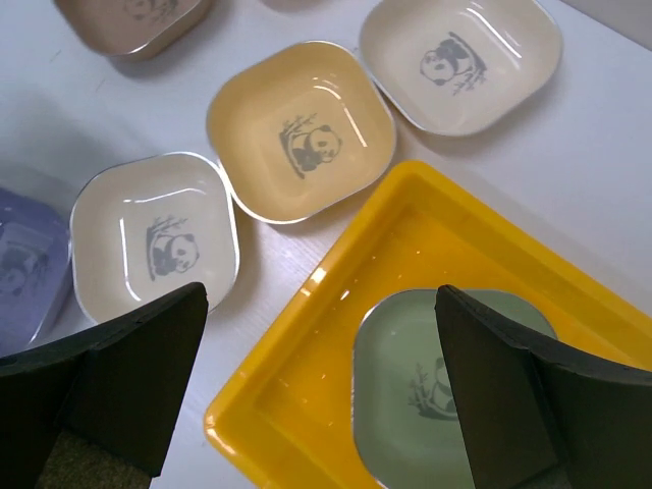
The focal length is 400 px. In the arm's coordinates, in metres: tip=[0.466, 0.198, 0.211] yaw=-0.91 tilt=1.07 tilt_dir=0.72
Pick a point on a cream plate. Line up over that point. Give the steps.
Cream plate: pixel (153, 223)
Spot straight below the gripper: (353, 308)
Error right in the picture ≈ -0.183 m
Error up in the picture ≈ 0.076 m
Picture right, in the arm's axes = (cos(yaw), sin(yaw)) = (cos(-0.91), sin(-0.91)) = (0.614, -0.790)
Picture up, in the arm's axes = (-sin(yaw), cos(yaw)) = (0.790, 0.614)
Move = error right * picture right + error up * picture up = -0.183 * (0.614, -0.790) + 0.076 * (0.790, 0.614) = (-0.052, 0.191) m
Target = tip + move = (0.466, 0.198) + (-0.052, 0.191) = (0.414, 0.389) m
Distance to move = sqrt((-0.052)^2 + 0.191^2) = 0.198 m
Lined up before moving (within 0.02 m)? 0.198 >= 0.02, so no
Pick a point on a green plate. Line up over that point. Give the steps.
Green plate: pixel (405, 425)
Spot straight below the gripper: (353, 308)
Error right in the picture ≈ 0.041 m
Error up in the picture ≈ -0.086 m
Picture right, in the arm's axes = (cos(yaw), sin(yaw)) = (cos(-0.91), sin(-0.91)) = (0.614, -0.790)
Picture up, in the arm's axes = (-sin(yaw), cos(yaw)) = (0.790, 0.614)
Move = error right * picture right + error up * picture up = 0.041 * (0.614, -0.790) + (-0.086) * (0.790, 0.614) = (-0.043, -0.085) m
Target = tip + move = (0.466, 0.198) + (-0.043, -0.085) = (0.423, 0.113) m
Distance to move = sqrt((-0.043)^2 + (-0.085)^2) = 0.095 m
Lined up before moving (within 0.02 m)? 0.095 >= 0.02, so no
